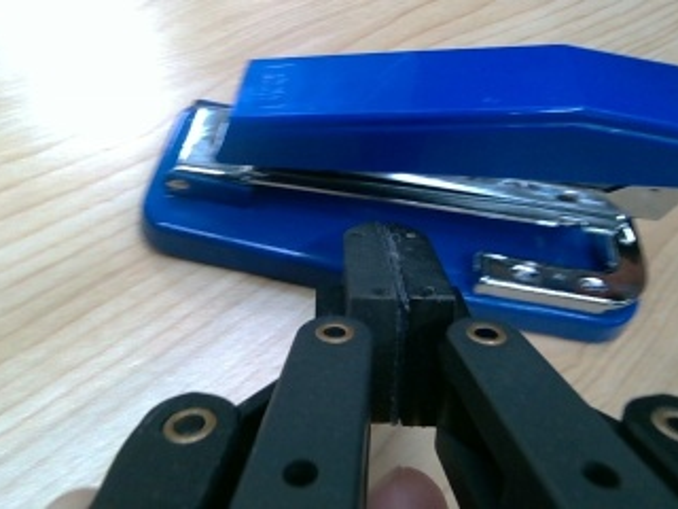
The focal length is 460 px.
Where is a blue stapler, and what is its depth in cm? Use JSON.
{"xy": [505, 149], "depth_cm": 9.2}
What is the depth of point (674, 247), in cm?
14.7
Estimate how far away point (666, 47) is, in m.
0.217
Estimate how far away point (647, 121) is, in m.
0.086
